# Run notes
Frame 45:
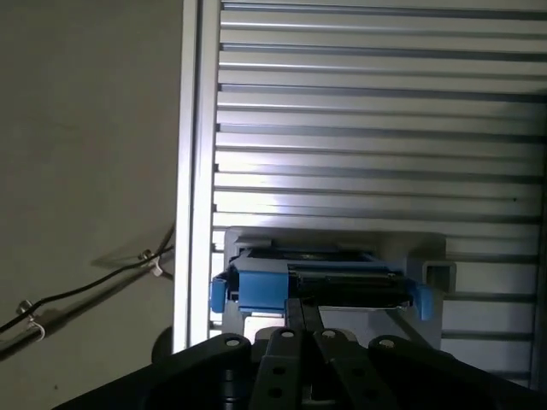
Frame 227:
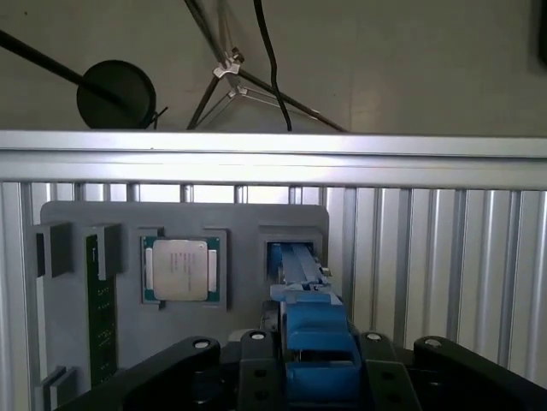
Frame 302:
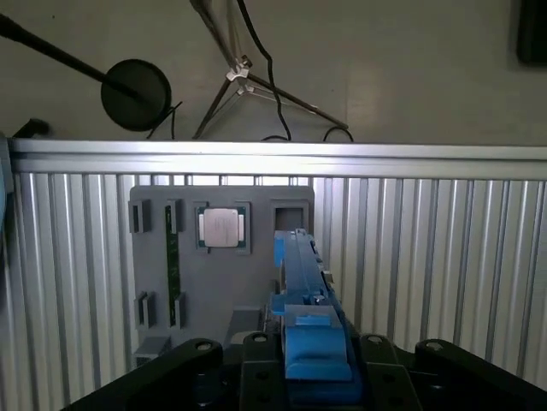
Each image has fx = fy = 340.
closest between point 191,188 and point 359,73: point 191,188
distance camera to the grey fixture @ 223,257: 382mm
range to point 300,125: 1115mm
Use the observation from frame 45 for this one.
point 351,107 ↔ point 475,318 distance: 244mm
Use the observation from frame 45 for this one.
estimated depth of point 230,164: 337mm
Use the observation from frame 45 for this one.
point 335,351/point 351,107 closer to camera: point 335,351
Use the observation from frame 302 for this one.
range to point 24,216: 387mm
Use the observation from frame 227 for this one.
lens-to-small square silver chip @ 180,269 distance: 232mm
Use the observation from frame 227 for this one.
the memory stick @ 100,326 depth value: 229mm
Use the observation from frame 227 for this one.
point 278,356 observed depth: 102mm
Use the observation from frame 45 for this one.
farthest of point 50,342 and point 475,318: point 50,342
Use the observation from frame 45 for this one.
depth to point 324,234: 335mm
